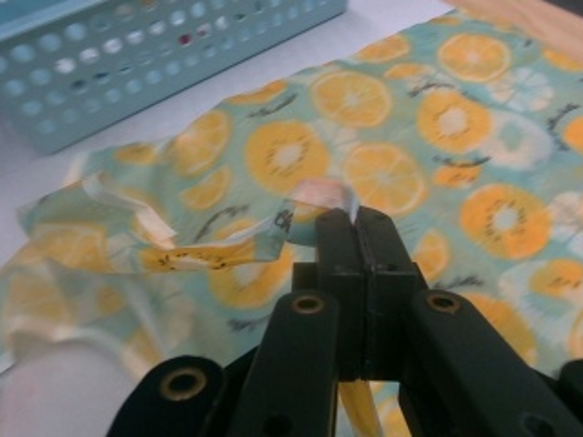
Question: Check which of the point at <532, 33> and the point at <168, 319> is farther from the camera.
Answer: point at <532, 33>

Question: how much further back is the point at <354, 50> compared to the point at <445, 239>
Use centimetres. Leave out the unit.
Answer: 10.3

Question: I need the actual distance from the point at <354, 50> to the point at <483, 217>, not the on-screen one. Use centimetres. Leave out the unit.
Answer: 17.5

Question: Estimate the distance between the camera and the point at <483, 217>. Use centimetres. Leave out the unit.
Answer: 21.2

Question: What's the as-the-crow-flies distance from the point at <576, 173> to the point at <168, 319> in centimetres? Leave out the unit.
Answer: 23.9

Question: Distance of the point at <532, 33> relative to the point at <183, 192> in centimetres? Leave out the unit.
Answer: 32.2

